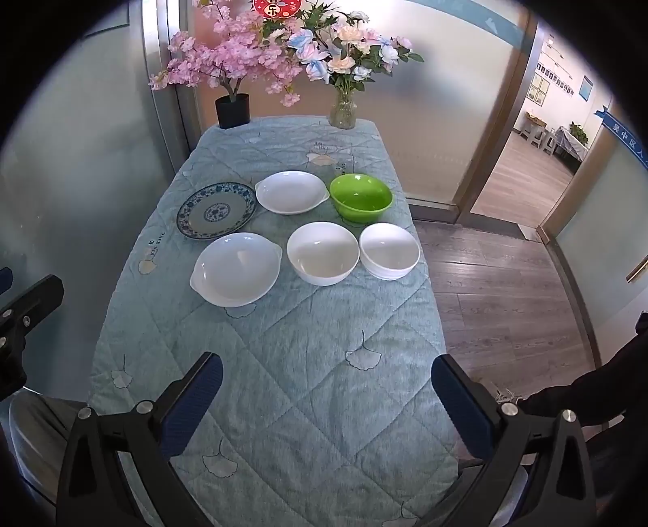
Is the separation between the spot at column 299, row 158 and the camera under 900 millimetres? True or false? true
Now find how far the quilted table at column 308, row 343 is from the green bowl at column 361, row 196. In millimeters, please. 326 millimetres
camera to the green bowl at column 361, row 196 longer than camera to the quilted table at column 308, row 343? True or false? true
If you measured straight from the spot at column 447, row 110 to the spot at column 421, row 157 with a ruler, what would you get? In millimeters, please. 288 millimetres
